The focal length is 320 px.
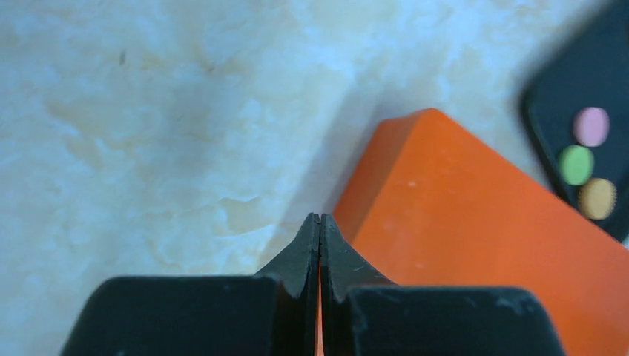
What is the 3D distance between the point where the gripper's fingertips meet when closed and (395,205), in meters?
0.081

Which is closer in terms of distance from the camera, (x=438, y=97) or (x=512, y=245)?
(x=512, y=245)

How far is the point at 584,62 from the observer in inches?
14.11

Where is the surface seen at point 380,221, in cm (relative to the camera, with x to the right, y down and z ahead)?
(3.9, 2.8, 20.9)

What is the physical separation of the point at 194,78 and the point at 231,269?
0.473 ft

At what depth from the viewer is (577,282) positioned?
0.280 metres

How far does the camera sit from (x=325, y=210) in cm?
26.7

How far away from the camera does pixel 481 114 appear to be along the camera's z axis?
315 millimetres

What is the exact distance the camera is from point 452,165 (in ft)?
0.737

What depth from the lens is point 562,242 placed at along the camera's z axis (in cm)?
26.9

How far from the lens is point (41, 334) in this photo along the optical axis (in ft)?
0.685

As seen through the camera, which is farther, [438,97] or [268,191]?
[438,97]

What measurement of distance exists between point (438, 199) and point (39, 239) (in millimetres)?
265

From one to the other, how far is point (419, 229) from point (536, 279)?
130mm

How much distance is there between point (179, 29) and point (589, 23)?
0.424 metres

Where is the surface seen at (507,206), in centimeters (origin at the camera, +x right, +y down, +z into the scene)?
(14.4, 2.2, 24.4)

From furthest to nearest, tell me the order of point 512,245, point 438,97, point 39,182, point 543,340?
point 438,97
point 512,245
point 39,182
point 543,340

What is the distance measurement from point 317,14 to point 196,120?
124 millimetres

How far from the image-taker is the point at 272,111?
246mm

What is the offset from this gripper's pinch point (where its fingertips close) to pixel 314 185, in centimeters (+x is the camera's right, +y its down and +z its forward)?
(-0.5, -1.4, 11.2)

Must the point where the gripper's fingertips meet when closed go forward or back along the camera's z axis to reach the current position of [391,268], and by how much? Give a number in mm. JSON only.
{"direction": "forward", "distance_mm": 65}

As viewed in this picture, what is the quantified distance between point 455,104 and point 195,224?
252 millimetres

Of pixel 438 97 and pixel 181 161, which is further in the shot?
pixel 438 97

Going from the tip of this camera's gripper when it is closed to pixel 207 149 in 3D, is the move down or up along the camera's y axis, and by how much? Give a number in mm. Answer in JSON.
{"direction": "up", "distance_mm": 40}

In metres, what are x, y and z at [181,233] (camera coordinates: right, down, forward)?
(-0.101, 0.041, 0.232)

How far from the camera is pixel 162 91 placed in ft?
0.718

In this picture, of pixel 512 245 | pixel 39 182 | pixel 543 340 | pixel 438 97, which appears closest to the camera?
pixel 543 340
